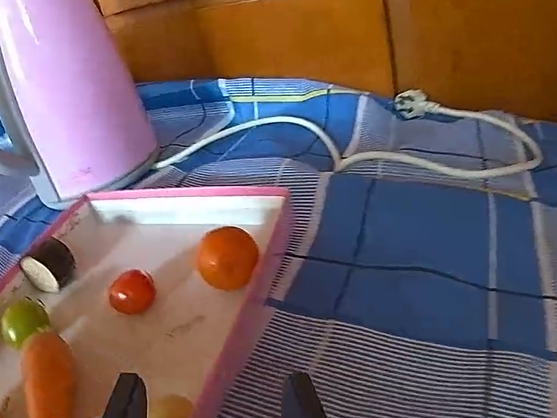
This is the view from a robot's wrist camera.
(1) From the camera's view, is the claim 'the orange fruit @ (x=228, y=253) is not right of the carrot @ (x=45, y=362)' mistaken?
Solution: yes
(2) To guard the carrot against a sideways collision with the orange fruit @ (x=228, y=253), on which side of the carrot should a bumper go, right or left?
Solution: right
